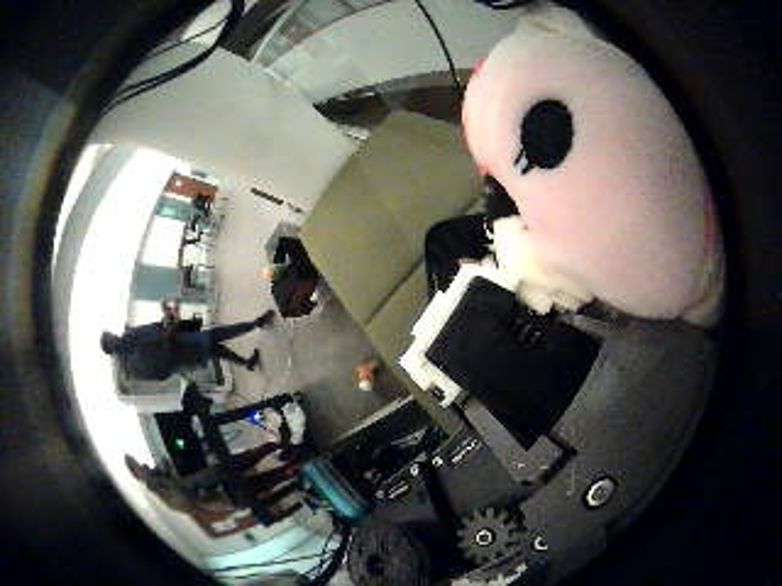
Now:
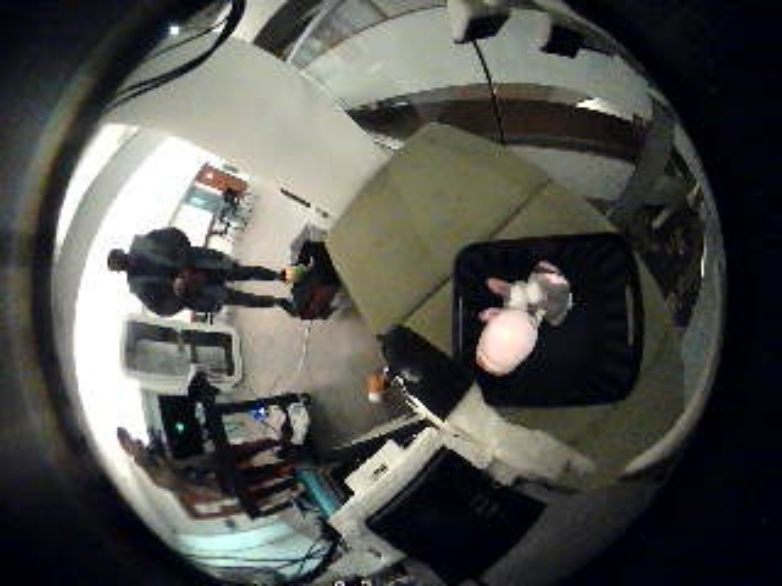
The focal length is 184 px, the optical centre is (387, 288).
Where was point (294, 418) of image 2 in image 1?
[290, 418]
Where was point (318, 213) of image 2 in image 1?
[291, 210]
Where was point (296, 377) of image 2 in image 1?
[286, 377]
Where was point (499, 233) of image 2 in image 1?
[467, 211]
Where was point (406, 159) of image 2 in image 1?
[374, 148]
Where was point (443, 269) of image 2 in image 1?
[415, 251]
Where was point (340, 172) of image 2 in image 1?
[310, 165]
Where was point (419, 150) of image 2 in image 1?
[385, 137]
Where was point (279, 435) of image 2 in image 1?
[278, 438]
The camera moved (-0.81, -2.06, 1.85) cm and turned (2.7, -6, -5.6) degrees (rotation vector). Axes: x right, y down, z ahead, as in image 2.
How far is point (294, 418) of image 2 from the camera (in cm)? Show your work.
In image 1: (290, 418)
Lens distortion: too large to triangulate
Depth by eye ≈ 103.2 cm
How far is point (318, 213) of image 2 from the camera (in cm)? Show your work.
In image 1: (291, 210)
Lens distortion: too large to triangulate
Depth by eye ≈ 184.6 cm
